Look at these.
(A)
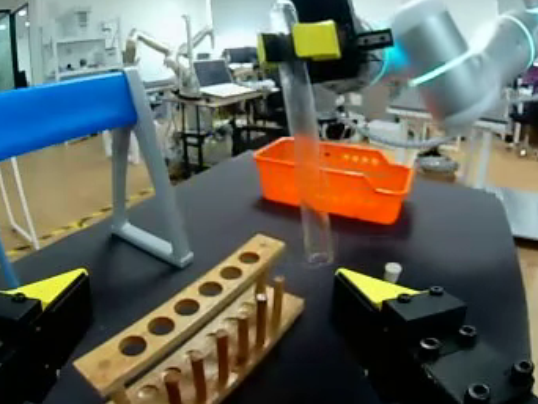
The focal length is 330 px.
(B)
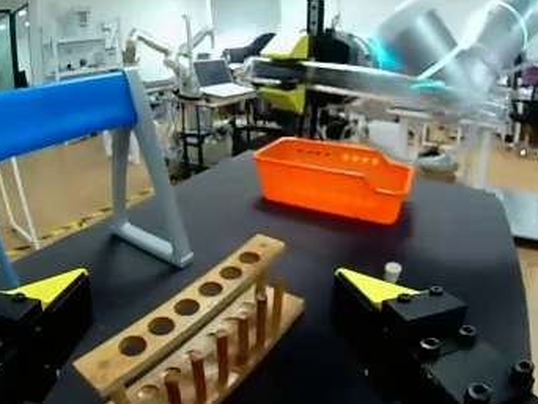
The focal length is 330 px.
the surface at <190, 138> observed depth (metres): 2.73
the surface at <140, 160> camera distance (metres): 3.17
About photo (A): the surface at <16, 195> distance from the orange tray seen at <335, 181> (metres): 2.88
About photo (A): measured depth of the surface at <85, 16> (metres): 3.63
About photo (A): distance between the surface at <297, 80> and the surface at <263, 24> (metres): 5.84
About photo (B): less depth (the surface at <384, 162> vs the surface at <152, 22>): surface at <384, 162>
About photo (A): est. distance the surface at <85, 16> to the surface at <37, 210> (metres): 3.19
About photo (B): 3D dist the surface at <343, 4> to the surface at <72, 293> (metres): 5.51
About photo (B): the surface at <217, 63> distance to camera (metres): 2.42
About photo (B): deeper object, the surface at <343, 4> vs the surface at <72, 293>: surface at <343, 4>
